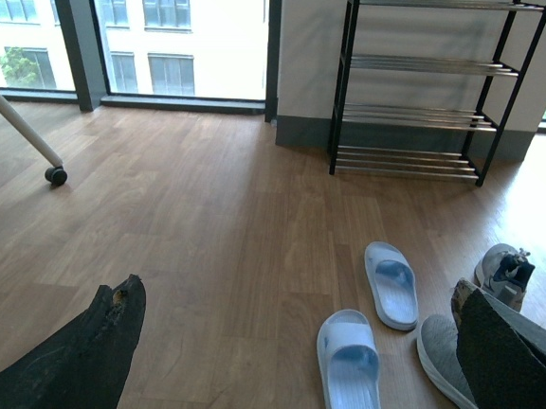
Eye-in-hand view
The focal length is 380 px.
Give the depth of the spot at (418, 283) relative to the camera. (Unit: meters) Digits only.
=> 0.831
Who's farther from the camera here, the spot at (180, 257) or the spot at (346, 68)?
=> spot at (346, 68)
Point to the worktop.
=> no worktop in this image
Give the pixel coordinates of a small wheel.
=> (53, 174)
